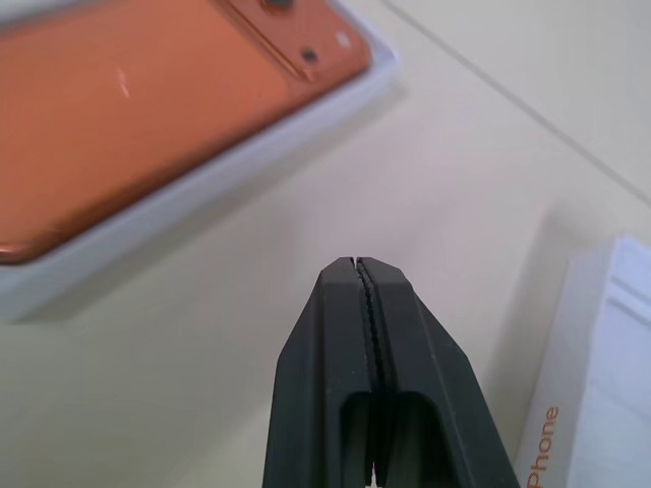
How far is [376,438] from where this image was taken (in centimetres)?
6.5

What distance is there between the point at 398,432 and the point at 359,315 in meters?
0.019

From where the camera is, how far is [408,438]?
0.062 metres

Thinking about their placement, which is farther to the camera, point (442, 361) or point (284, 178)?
point (284, 178)

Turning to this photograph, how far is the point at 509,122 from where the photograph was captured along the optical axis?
8.72 inches

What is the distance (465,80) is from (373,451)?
218 millimetres

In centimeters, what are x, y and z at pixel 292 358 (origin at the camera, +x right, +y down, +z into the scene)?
(-0.5, 1.9, 6.6)

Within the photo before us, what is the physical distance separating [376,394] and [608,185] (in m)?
0.227

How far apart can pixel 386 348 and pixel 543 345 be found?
12.9cm

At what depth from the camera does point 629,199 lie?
0.720ft

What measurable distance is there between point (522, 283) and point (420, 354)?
0.133 metres

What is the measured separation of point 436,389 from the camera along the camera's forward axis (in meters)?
0.059

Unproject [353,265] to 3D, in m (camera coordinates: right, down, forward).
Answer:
(0.007, 0.005, 0.089)

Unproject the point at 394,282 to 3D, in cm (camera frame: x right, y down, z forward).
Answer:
(1.4, 0.7, 7.8)

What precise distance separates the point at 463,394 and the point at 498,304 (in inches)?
4.64

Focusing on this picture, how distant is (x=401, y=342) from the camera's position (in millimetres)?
65

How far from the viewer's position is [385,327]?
2.64 inches

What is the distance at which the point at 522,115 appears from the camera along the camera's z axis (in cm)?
22.7

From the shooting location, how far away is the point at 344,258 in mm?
98

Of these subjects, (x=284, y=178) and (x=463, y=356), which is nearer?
(x=463, y=356)
